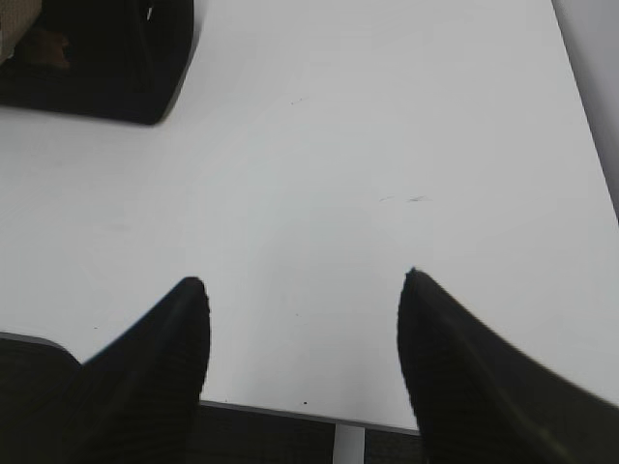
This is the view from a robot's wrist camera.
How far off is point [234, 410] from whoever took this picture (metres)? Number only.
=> 0.326
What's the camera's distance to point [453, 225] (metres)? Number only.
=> 0.384
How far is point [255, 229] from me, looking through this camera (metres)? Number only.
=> 0.366
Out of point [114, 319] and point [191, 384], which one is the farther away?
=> point [114, 319]
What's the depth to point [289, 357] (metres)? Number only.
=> 0.318
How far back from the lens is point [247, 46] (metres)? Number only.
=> 0.472
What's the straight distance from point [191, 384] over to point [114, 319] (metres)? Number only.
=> 0.244
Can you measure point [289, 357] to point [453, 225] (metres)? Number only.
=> 0.169
